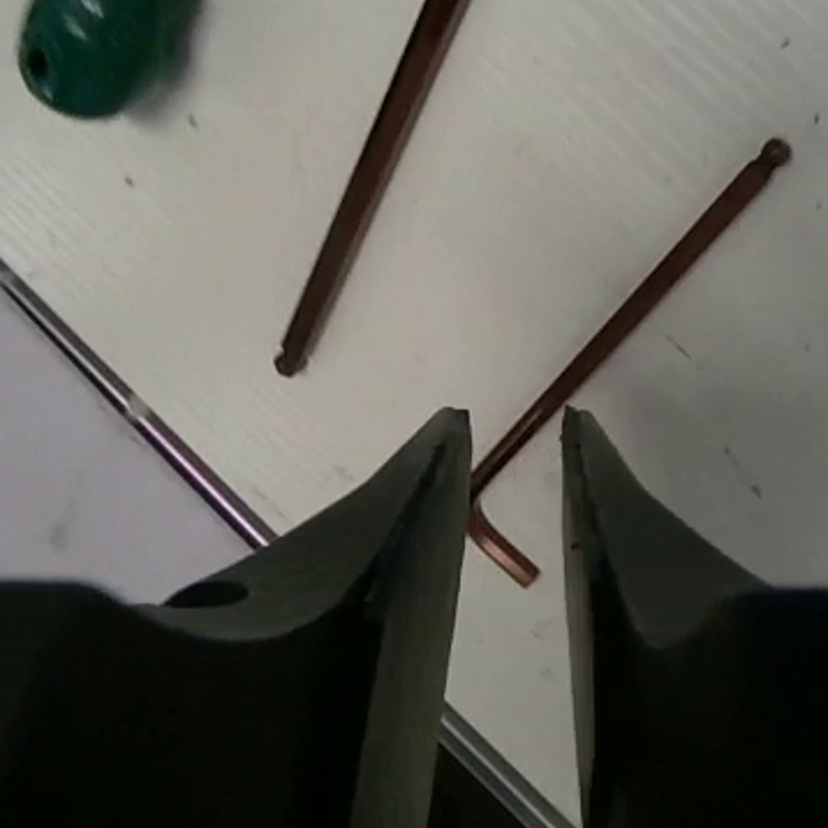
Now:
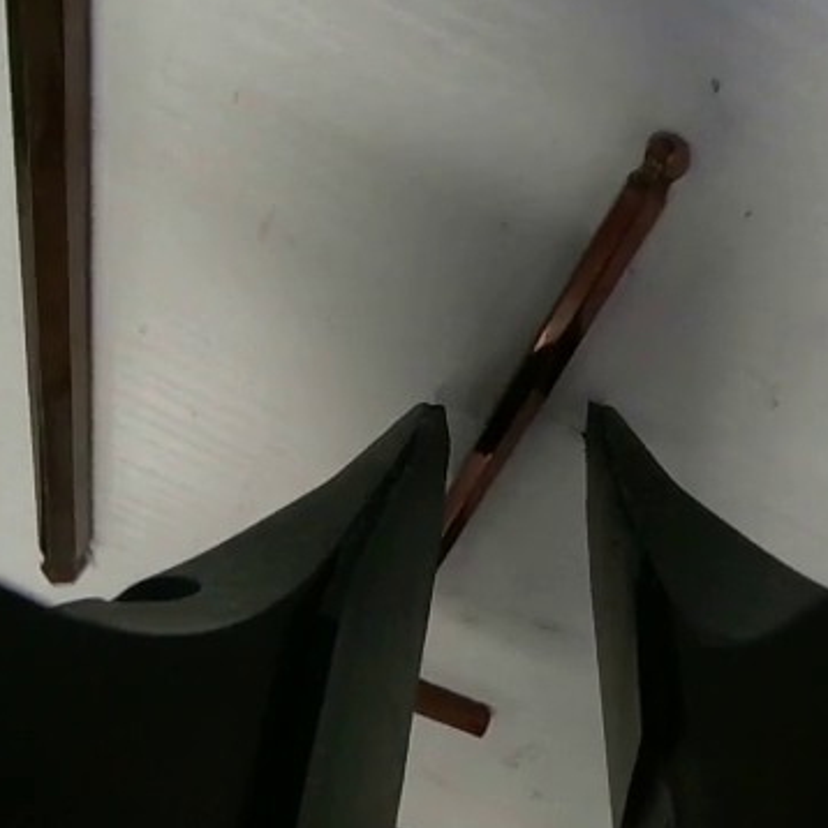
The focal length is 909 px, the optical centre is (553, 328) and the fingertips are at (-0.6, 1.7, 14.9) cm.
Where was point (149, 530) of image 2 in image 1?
[350, 358]
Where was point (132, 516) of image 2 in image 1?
[346, 342]
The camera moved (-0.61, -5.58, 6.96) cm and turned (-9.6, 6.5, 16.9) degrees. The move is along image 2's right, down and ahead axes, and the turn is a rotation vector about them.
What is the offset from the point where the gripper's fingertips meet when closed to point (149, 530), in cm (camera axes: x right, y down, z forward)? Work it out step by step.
Same point in image 1: (350, 358)
Lens distortion: small
Corrected for the turn = (350, 358) rotated by (9.6, -6.5, -16.9) degrees = (235, 281)
Disparity in y = 281 − 530 = -249 px
Pixels from centre = 281 − 328 = -47 px
Depth = (focal length × move down − pixels from centre × move ahead) / disparity = (909 × (-5.58) − (-47) × 6.96) / (-249) = (-5072.22 − (-327.12)) / (-249) = -4745.1 / (-249) = 19.1 cm
Right of the camera = (x − centre x) × depth / focal length = (149 − 553) × 19.1 / 909 = -8.5 cm
Down from the camera = (y − centre y) × depth / focal length = (530 − 328) × 19.1 / 909 = 4.2 cm
Offset = (right, down, depth) − fingertips = (-8.5, 4.2, 19.1) − (-0.6, 1.7, 14.9) = (-7.9, 2.5, 4.2) cm
Between the fingers? no
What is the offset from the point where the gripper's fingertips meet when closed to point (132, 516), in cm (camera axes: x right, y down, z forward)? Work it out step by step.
Same point in image 1: (346, 342)
Lens distortion: small
Corrected for the turn = (346, 342) rotated by (9.6, -6.5, -16.9) degrees = (225, 267)
Disparity in y = 267 − 516 = -249 px
Pixels from centre = 267 − 328 = -61 px
Depth = (focal length × move down − pixels from centre × move ahead) / disparity = (909 × (-5.58) − (-61) × 6.96) / (-249) = (-5072.22 − (-424.56)) / (-249) = -4647.66 / (-249) = 18.7 cm
Right of the camera = (x − centre x) × depth / focal length = (132 − 553) × 18.7 / 909 = -8.7 cm
Down from the camera = (y − centre y) × depth / focal length = (516 − 328) × 18.7 / 909 = 3.9 cm
Offset = (right, down, depth) − fingertips = (-8.7, 3.9, 18.7) − (-0.6, 1.7, 14.9) = (-8.1, 2.2, 3.8) cm
Between the fingers? no
